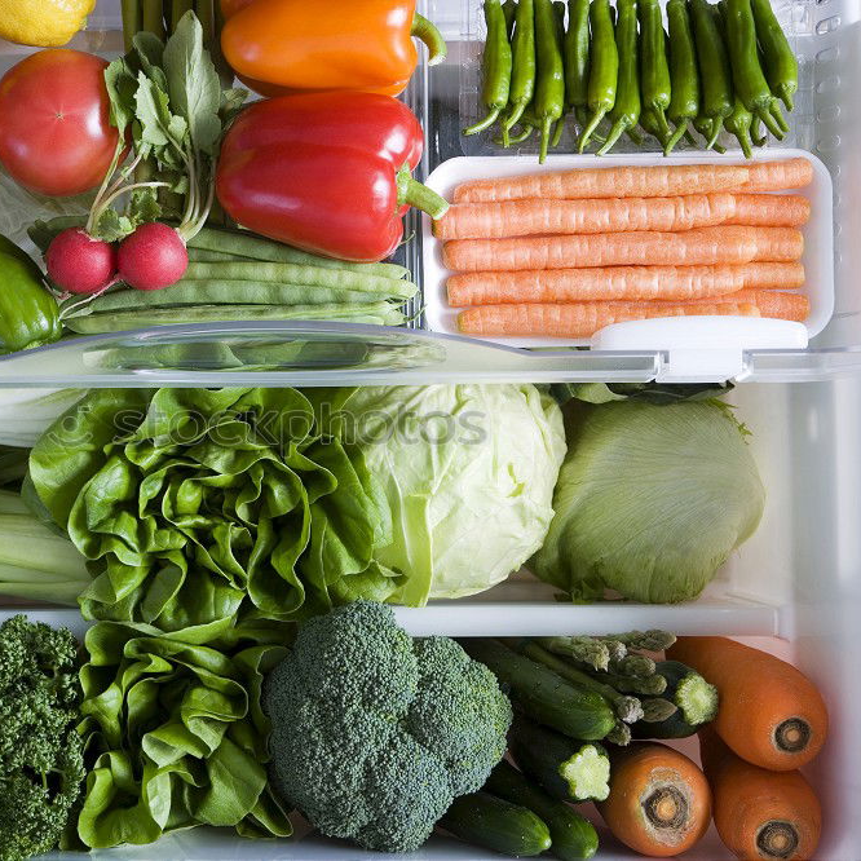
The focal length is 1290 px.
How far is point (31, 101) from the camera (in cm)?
57.8
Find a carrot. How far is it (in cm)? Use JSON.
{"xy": [618, 283], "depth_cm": 61.6}
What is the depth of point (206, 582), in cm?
62.5
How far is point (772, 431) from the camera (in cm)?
66.7
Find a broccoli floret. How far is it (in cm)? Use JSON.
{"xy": [380, 728], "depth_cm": 60.1}
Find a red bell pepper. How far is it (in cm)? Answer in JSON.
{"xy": [325, 173], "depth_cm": 57.6}
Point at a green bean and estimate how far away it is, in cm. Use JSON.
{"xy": [234, 316], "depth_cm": 59.7}
